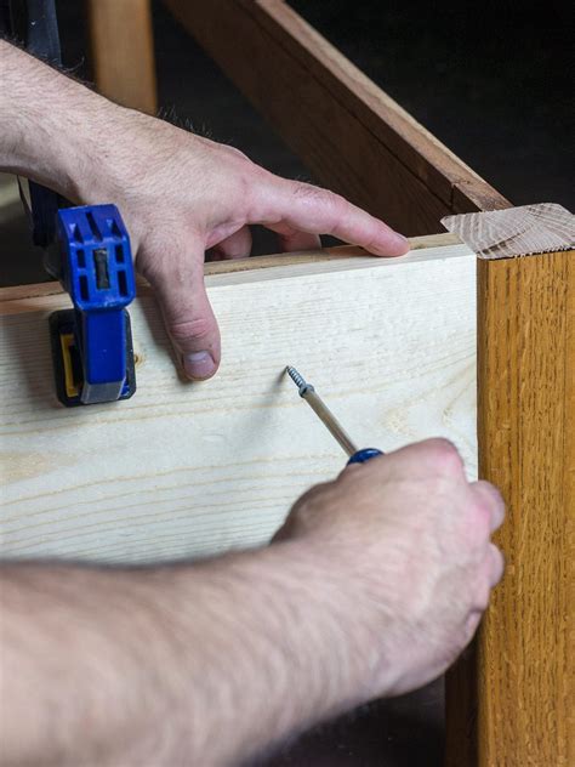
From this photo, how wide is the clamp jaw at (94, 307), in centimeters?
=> 4 centimeters or so.
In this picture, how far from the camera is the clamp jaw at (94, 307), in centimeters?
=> That's 77 centimeters.
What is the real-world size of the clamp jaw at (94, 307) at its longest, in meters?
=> 0.10 meters.
